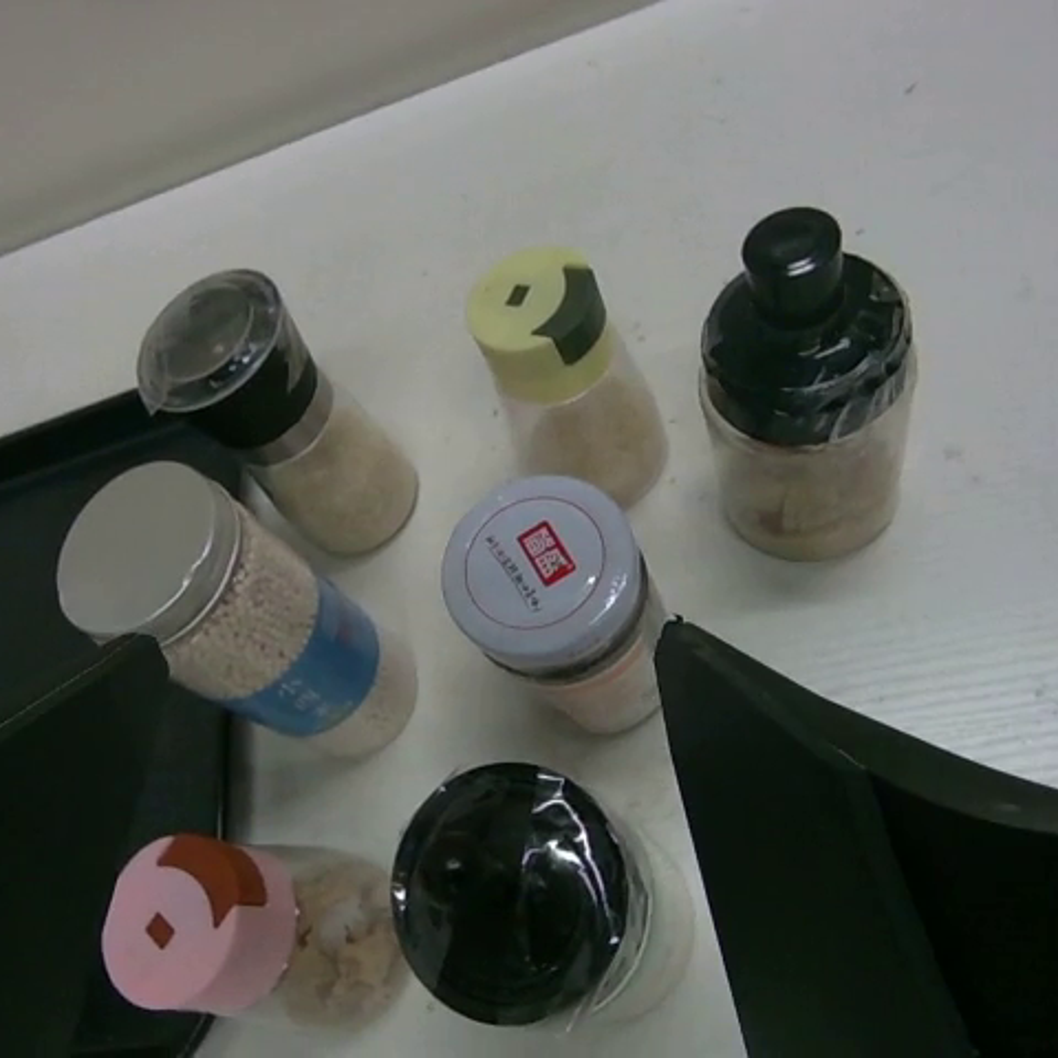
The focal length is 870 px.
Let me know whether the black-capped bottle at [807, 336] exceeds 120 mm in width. nope
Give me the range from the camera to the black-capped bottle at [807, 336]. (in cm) Estimated at 24.1 cm.
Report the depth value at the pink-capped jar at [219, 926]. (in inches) Looks like 9.4 in.
